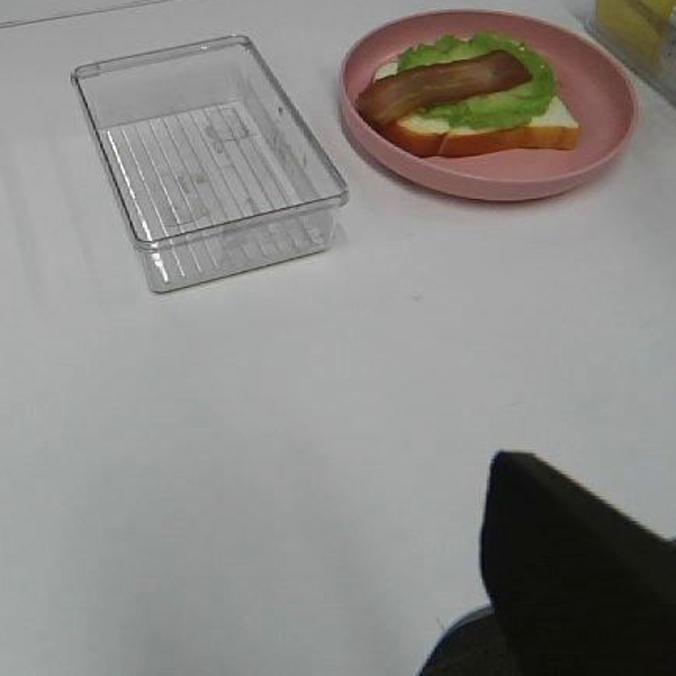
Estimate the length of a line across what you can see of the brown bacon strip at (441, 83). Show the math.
Physical size ≈ 12.5 cm
Edges: (357, 109), (519, 61)
Apparent size = √((519 − 357)² + (109 − 61)²) = 169 px
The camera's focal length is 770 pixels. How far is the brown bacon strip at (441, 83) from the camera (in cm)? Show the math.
Distance = focal length × physical size / apparent size = 770 × 12.5 / 169 = 57.0 cm
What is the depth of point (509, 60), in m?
0.570
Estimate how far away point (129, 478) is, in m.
0.393
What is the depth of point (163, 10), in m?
0.687
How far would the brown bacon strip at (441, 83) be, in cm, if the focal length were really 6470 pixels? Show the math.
Distance = focal length × physical size / apparent size = 6470 × 12.5 / 169 = 478.6 cm
